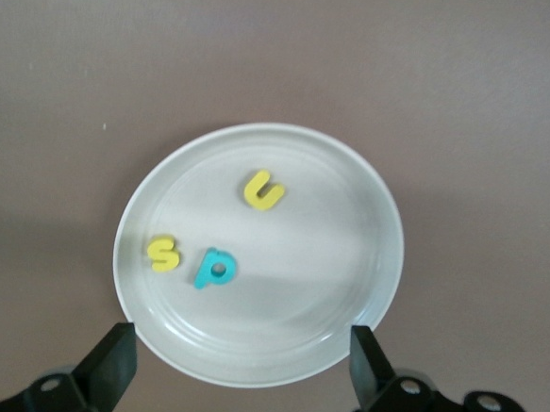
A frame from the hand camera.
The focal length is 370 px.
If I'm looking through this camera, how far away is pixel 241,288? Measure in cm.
~27.5 cm
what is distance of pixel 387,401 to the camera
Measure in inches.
~4.0 in
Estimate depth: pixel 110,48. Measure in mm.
~219 mm
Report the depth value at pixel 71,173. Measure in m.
~0.238 m
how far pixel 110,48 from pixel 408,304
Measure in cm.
~29.0 cm
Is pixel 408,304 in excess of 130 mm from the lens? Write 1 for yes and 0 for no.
1
